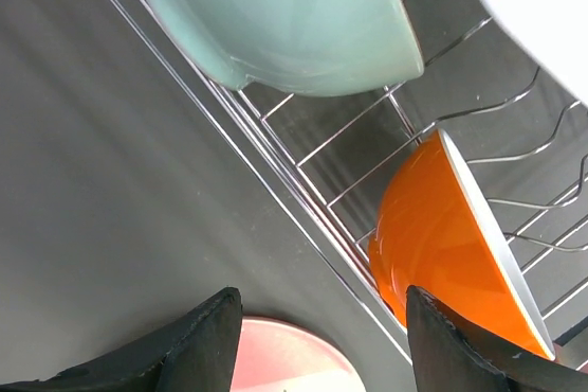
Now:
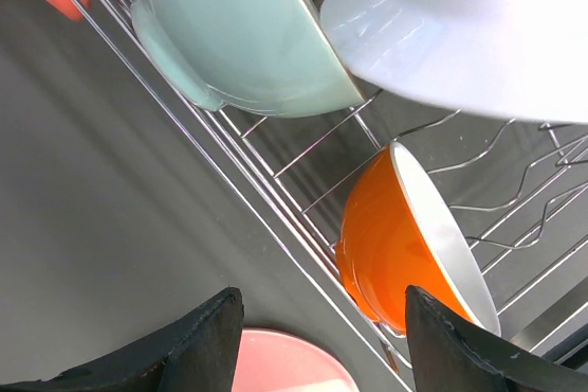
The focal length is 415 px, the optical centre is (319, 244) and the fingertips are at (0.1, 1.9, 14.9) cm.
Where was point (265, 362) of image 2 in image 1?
[262, 354]
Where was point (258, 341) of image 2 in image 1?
[255, 331]
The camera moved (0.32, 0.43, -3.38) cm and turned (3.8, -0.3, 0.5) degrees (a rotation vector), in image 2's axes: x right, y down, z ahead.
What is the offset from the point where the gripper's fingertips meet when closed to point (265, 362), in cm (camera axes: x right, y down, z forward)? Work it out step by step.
Match in image 1: (262, 354)
Lens distortion: small
Corrected for the turn = (262, 354) rotated by (-3.8, 0.3, -0.5) degrees = (264, 384)
Parallax in y = 384 − 362 = 22 px
Pixels from centre = 384 − 244 = 140 px
Depth = (focal length × move down − pixels from centre × move ahead) / parallax = (415 × 0.43 − 140 × (-3.38)) / 22 = (178.45 − (-473.2)) / 22 = 651.65 / 22 = 29.6 cm
Right of the camera = (x − centre x) × depth / focal length = (265 − 319) × 29.6 / 415 = -3.9 cm
Down from the camera = (y − centre y) × depth / focal length = (362 − 244) × 29.6 / 415 = 8.4 cm
From the fingertips = (right, down, depth) − fingertips = (-3.9, 8.4, 29.6) − (0.1, 1.9, 14.9) = (-4.0, 6.5, 14.7) cm
Between the fingers? no
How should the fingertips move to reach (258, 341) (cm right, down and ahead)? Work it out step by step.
Match in image 1: (255, 331)
Lens distortion: small
Corrected for the turn = (255, 331) rotated by (-3.8, 0.3, -0.5) degrees = (257, 361)
Parallax in y = 361 − 341 = 20 px
Pixels from centre = 361 − 244 = 117 px
Depth = (focal length × move down − pixels from centre × move ahead) / parallax = (415 × 0.43 − 117 × (-3.38)) / 20 = (178.45 − (-395.46)) / 20 = 573.91 / 20 = 28.7 cm
Right of the camera = (x − centre x) × depth / focal length = (258 − 319) × 28.7 / 415 = -4.2 cm
Down from the camera = (y − centre y) × depth / focal length = (341 − 244) × 28.7 / 415 = 6.7 cm
From the fingertips = (right, down, depth) − fingertips = (-4.2, 6.7, 28.7) − (0.1, 1.9, 14.9) = (-4.3, 4.8, 13.8) cm
Between the fingers? no
